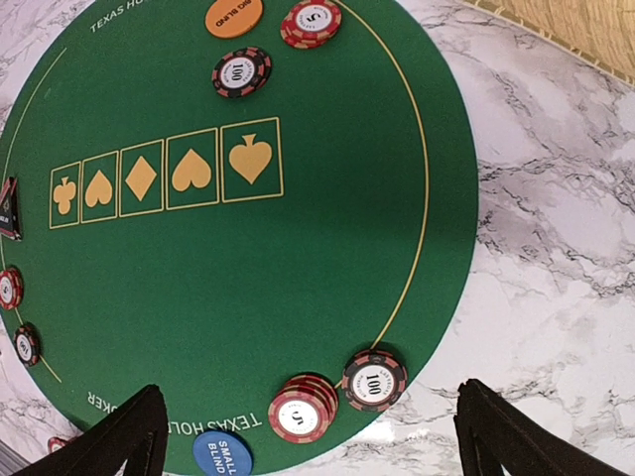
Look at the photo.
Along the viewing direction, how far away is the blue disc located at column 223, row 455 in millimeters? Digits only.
214
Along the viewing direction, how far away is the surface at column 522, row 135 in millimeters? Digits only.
204
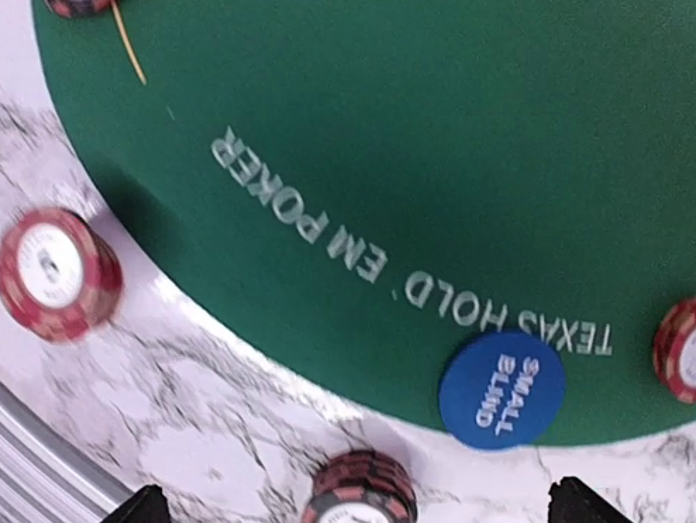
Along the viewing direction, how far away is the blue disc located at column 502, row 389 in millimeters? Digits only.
166
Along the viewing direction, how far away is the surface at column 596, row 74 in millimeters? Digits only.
153
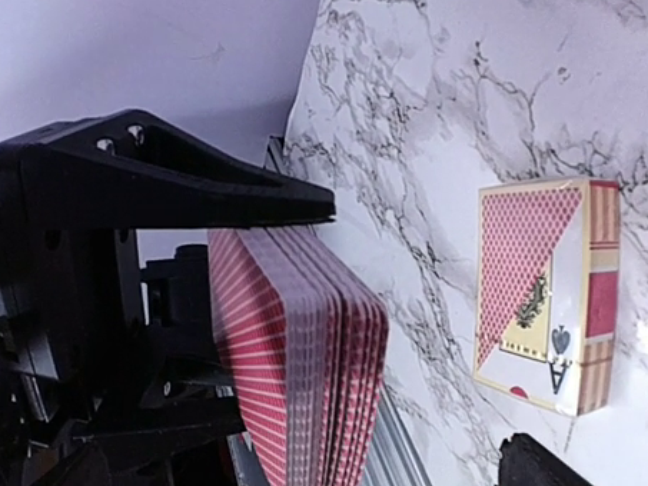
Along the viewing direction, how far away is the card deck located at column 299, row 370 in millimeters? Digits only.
92
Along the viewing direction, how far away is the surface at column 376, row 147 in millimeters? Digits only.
347
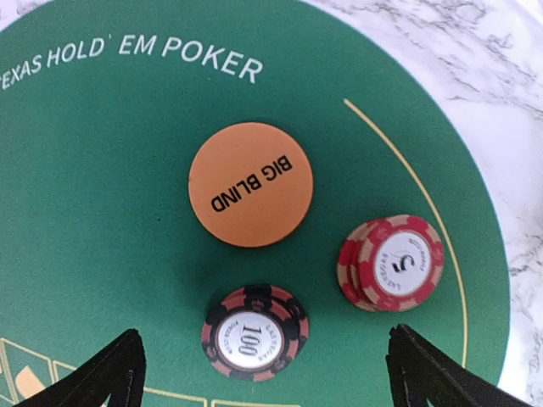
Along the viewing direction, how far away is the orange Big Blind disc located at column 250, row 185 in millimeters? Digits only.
113
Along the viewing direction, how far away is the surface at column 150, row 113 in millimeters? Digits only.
116
